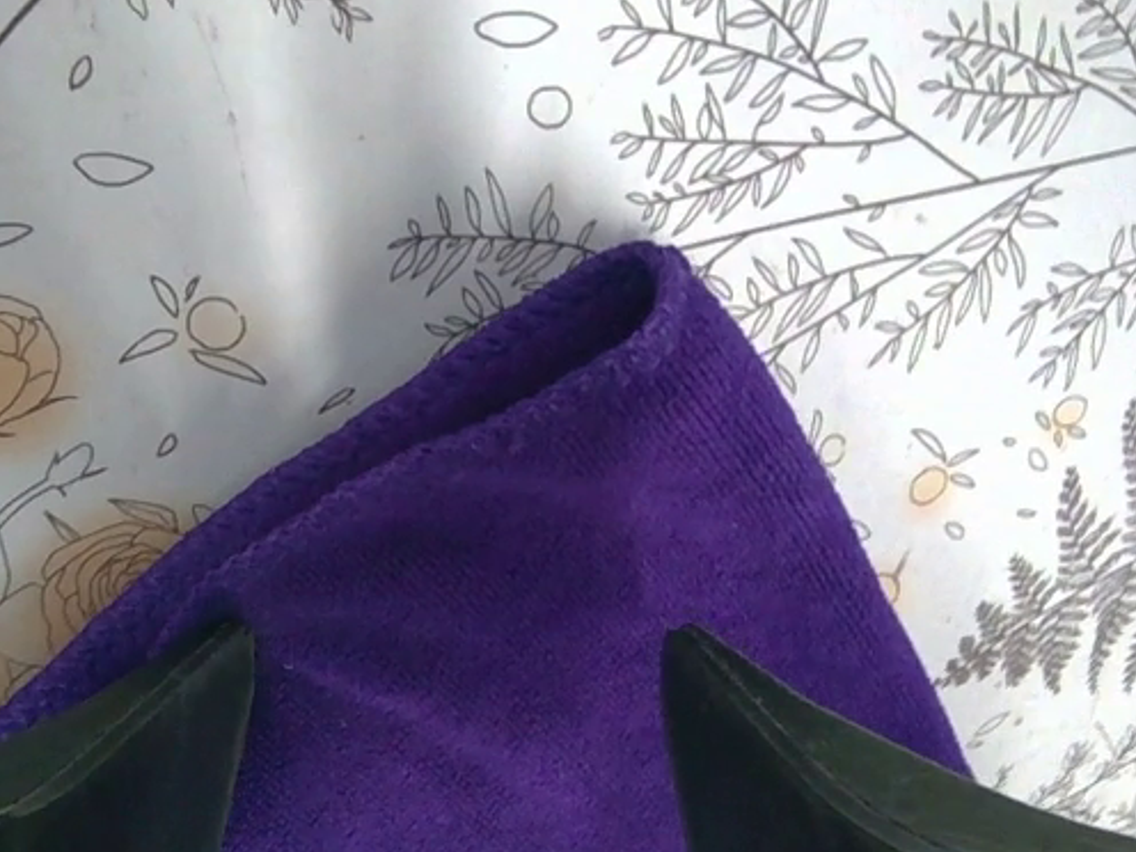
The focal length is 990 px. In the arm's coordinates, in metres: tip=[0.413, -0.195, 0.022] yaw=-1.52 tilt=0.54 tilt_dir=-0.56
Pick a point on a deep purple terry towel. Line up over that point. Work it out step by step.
Deep purple terry towel: at (571, 502)
Spot straight below the gripper: (437, 614)
Gap right in the image ≈ 0.021 m
Gap up in the image ≈ 0.017 m
Image right, in the arm's axes = (cos(yaw), sin(yaw)) = (cos(-1.52), sin(-1.52)) = (0.051, -0.999)
Image up, in the arm's axes = (-sin(yaw), cos(yaw)) = (0.999, 0.051)
Move = gap right * image right + gap up * image up = 0.021 * (0.051, -0.999) + 0.017 * (0.999, 0.051) = (0.018, -0.020) m
Target = tip + move = (0.413, -0.195) + (0.018, -0.020) = (0.431, -0.215) m
Length of the move = sqrt(0.018^2 + (-0.020)^2) = 0.027 m
Lined up to begin with (within 0.02 m)? 0.027 >= 0.02, so no
